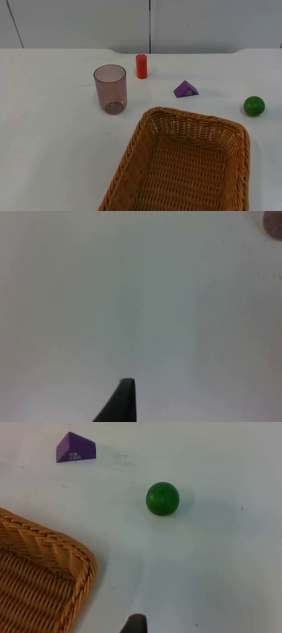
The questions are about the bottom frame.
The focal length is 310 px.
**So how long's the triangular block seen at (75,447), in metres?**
0.058 m.

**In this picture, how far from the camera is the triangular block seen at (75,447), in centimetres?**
44.2 cm.

